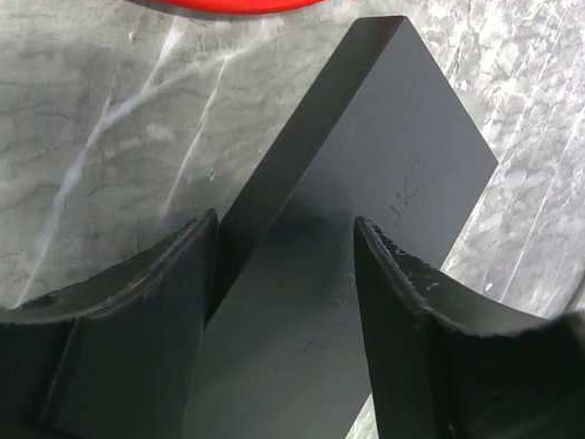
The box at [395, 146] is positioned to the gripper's right.
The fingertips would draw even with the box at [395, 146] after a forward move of 0.030 metres.
